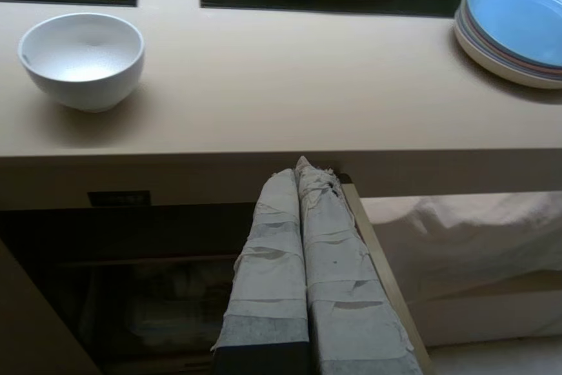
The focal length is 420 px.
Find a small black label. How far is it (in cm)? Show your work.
Location: (118, 197)
Edges: (89, 198), (151, 198)
Apparent size = 151 − 89 = 62 px
Actual size ≈ 6.8 cm
Depth = focal length × actual size / apparent size = 420 × 6.8 / 62 = 46.1 cm
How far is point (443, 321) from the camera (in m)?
1.100
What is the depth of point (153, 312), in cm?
95.3
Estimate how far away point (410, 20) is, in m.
0.617
